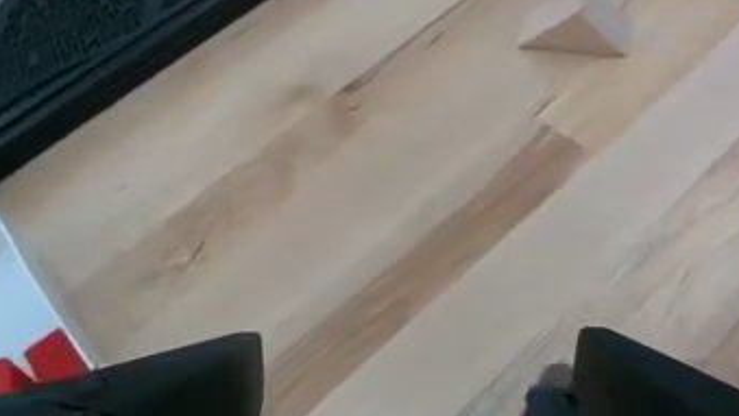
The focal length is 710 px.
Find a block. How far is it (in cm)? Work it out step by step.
Location: (578, 25)
Endpoints: (531, 12), (629, 22)
Apparent span = √((629 − 531)² + (22 − 12)²) = 99 px
True span ≈ 5.3 cm
Distance from the camera = focal length × true span ÷ apparent span = 710 × 5.3 ÷ 99 = 38.0 cm
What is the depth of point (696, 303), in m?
0.30
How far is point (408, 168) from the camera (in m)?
0.36
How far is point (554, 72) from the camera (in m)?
0.38
